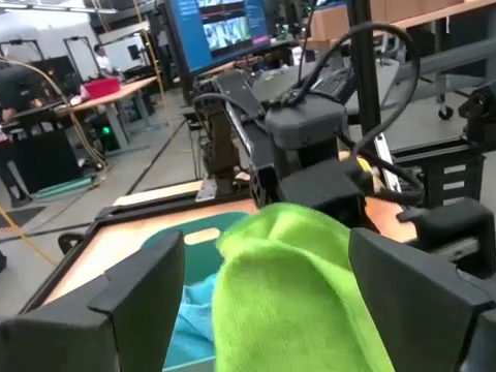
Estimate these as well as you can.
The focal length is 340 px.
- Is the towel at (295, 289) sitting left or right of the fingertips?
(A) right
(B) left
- (A)
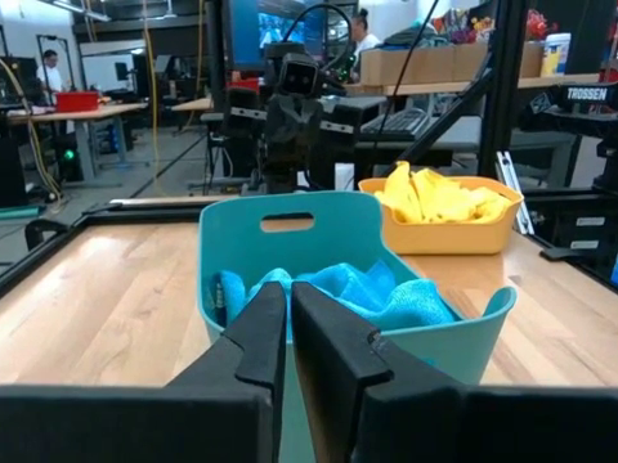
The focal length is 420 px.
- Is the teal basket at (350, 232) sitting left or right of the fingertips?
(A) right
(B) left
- (A)
